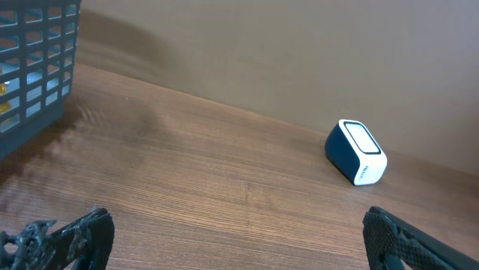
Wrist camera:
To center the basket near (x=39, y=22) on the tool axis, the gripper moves 214 mm to the left and 68 mm up.
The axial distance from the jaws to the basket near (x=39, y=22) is 212 mm.
